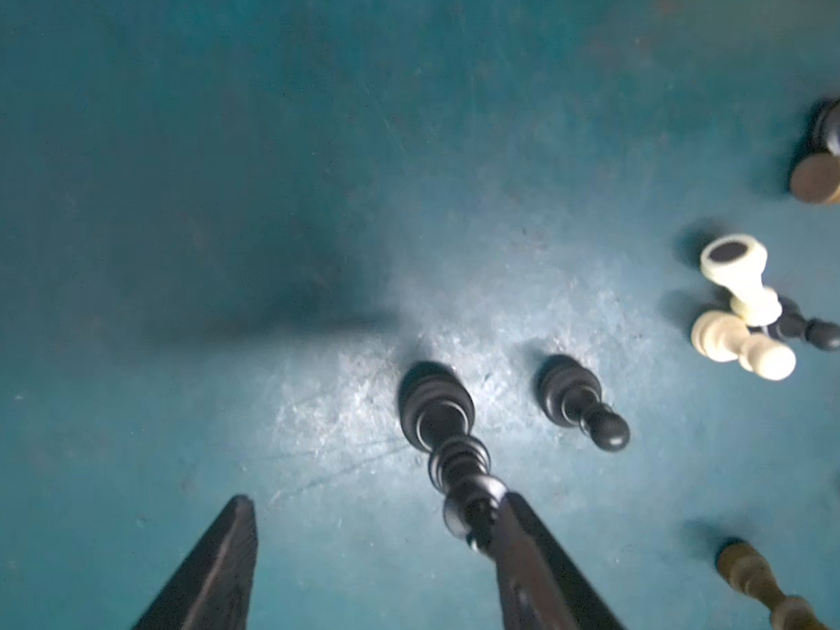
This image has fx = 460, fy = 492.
What is the longest dimension of the dark pawn near 572,403 (cm)?
3.3 cm
open gripper how much for the dark pawn near 572,403 (cm)?
1.7 cm
In this picture, how far from the camera is the dark pawn near 572,403 (cm)?
15.0 cm
